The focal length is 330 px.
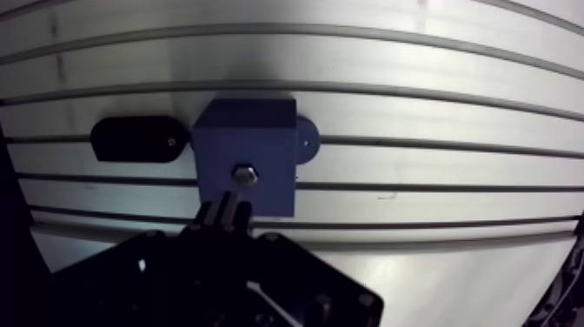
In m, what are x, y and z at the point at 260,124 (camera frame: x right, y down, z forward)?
(-0.020, -0.034, 0.233)

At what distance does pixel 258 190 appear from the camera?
25.1 cm

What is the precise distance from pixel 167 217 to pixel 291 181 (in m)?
0.181

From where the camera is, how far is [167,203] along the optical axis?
343 millimetres

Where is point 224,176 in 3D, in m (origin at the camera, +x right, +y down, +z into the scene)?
(-0.047, 0.003, 0.245)

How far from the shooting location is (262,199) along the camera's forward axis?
25.4 centimetres

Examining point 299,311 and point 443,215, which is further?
point 443,215

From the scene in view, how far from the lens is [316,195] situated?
0.334 meters

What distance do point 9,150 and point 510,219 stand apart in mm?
642

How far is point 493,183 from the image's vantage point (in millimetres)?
325

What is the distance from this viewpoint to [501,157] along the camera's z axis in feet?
1.017

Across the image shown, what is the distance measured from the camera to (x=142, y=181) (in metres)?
0.334

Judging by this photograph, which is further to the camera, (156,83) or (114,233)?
(114,233)

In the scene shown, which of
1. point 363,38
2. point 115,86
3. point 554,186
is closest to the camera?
point 363,38

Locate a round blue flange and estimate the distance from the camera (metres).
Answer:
(307,139), 0.295 metres

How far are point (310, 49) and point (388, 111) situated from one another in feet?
0.298

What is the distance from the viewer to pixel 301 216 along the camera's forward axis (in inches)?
13.69

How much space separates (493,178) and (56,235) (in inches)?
21.40
